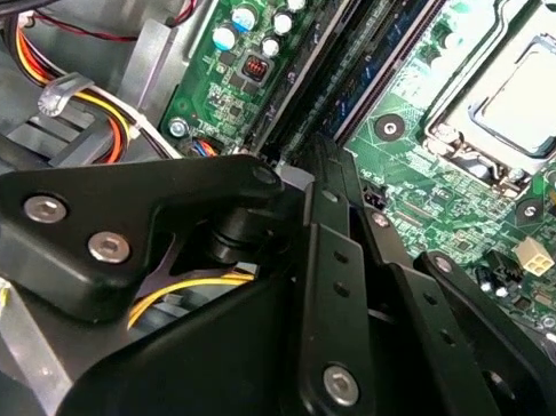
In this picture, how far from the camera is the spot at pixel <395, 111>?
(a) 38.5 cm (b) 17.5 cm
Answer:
b
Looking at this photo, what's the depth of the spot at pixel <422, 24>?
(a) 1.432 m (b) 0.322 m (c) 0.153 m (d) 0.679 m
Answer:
c
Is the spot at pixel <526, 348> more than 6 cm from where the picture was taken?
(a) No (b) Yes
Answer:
b
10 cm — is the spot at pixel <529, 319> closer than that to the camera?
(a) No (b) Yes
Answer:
a
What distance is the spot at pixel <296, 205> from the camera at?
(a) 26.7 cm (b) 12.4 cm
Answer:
b
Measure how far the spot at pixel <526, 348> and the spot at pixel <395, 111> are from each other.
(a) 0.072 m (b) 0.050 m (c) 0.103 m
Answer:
c
